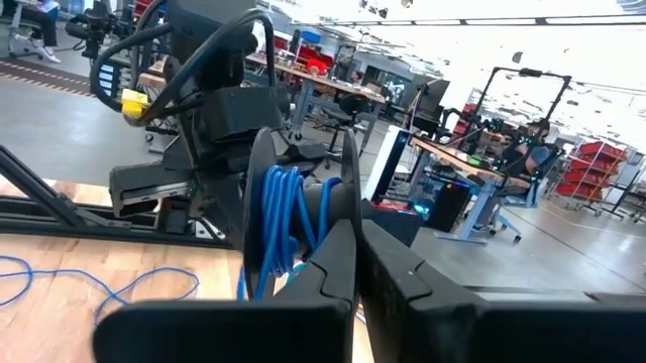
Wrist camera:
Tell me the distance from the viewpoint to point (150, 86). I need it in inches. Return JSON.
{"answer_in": 68.1}

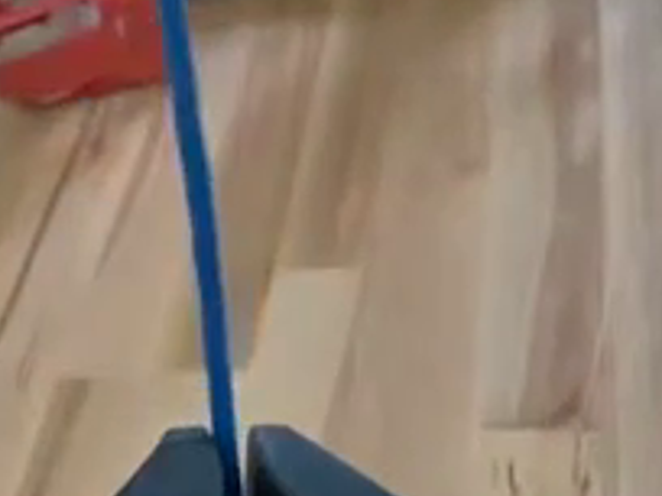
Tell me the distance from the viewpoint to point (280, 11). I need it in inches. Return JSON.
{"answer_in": 23.3}

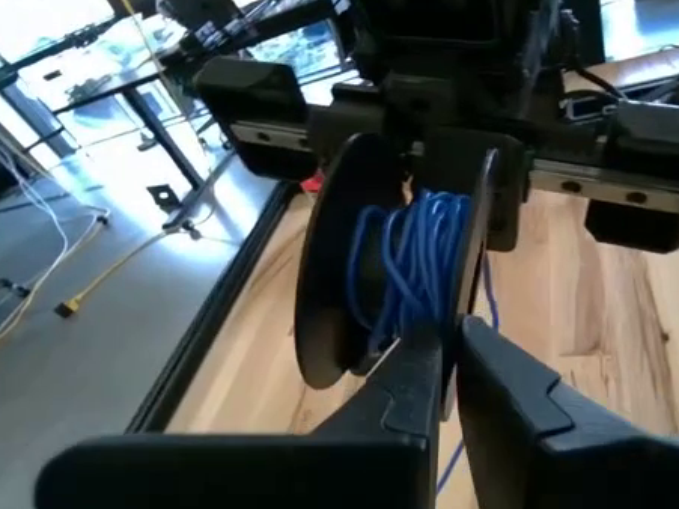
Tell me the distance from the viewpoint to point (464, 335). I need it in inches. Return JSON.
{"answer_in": 3.6}

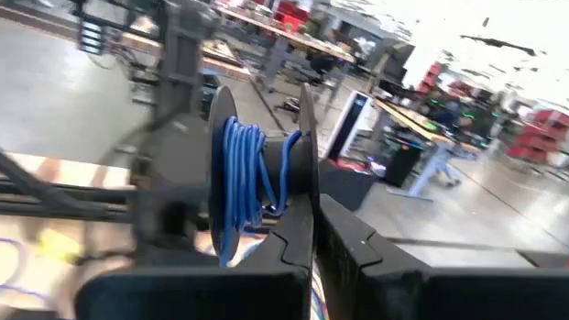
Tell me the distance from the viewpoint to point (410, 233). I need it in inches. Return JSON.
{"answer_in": 99.9}

